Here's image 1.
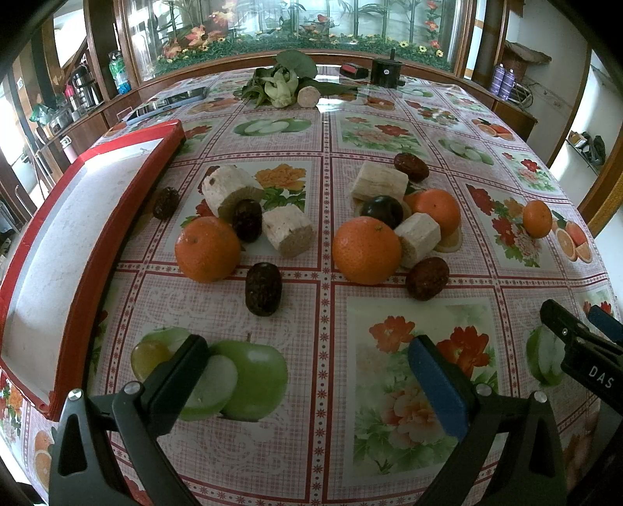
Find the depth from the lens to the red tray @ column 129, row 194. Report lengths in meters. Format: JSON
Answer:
{"answer_m": 0.136}
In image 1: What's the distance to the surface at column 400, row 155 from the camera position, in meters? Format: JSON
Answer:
{"answer_m": 0.177}
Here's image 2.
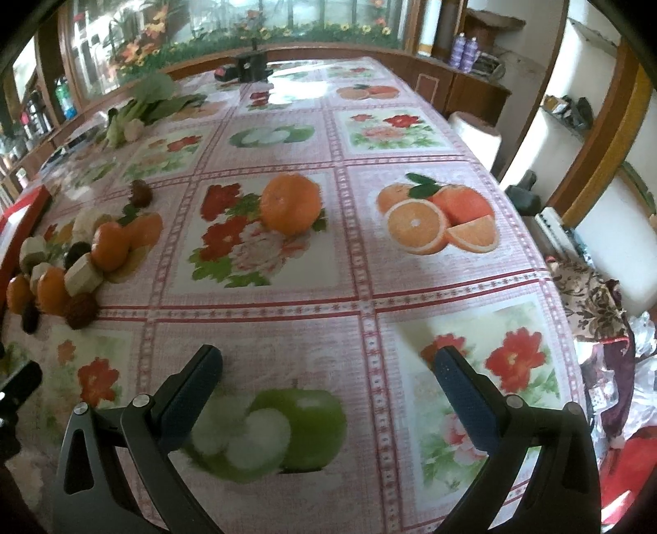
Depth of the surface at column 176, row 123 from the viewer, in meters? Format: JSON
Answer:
{"answer_m": 0.249}
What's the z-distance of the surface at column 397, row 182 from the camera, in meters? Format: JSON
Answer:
{"answer_m": 0.174}
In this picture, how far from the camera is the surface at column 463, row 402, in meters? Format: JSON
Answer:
{"answer_m": 0.077}
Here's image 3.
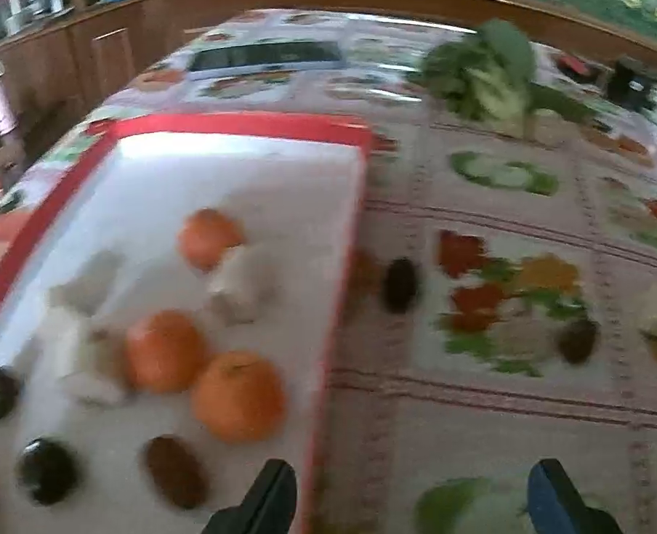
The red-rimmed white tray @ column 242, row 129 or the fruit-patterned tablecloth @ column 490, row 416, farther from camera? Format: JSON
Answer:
{"answer": "red-rimmed white tray"}
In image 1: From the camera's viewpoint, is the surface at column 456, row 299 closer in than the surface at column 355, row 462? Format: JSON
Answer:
{"answer": false}
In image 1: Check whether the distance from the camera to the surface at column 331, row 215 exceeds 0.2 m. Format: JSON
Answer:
{"answer": false}
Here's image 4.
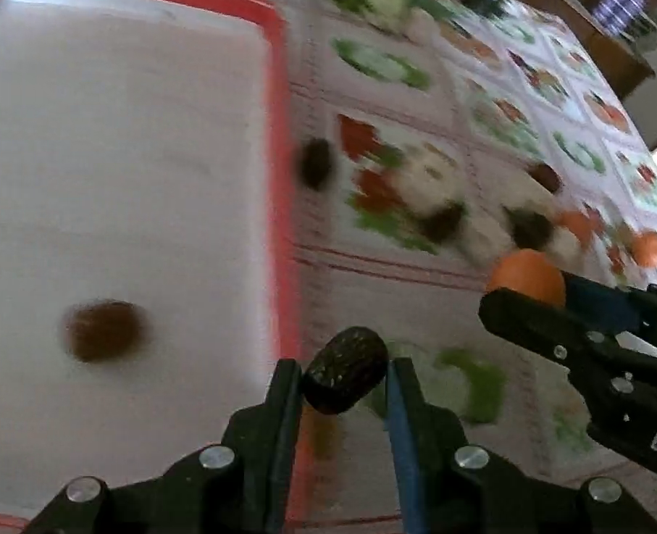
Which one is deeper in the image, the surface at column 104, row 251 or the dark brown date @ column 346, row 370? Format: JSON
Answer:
{"answer": "surface at column 104, row 251"}
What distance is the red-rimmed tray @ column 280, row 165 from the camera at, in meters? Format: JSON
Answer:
{"answer_m": 0.189}
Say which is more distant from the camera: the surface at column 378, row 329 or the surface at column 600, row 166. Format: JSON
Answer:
{"answer": "surface at column 600, row 166"}
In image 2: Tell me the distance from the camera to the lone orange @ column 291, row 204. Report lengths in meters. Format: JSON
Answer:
{"answer_m": 0.131}
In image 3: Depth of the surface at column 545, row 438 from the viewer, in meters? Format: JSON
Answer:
{"answer_m": 0.164}
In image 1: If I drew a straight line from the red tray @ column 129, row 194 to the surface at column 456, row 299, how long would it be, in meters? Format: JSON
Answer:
{"answer_m": 0.235}
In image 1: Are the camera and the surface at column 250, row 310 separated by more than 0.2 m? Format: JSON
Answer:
{"answer": false}
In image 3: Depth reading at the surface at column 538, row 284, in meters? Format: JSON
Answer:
{"answer_m": 0.227}
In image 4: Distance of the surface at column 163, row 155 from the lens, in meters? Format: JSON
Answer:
{"answer_m": 0.199}
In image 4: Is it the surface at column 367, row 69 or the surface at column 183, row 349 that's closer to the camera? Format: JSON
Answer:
{"answer": "surface at column 183, row 349"}
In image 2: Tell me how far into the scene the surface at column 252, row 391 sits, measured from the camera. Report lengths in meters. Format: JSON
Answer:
{"answer_m": 0.104}
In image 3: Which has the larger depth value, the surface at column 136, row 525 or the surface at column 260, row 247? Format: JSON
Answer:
{"answer": "surface at column 260, row 247"}
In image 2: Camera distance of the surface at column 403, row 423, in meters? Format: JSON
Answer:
{"answer_m": 0.095}
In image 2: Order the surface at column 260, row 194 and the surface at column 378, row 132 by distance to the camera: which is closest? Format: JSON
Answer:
{"answer": "surface at column 260, row 194"}
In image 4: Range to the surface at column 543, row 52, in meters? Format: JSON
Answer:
{"answer_m": 0.524}
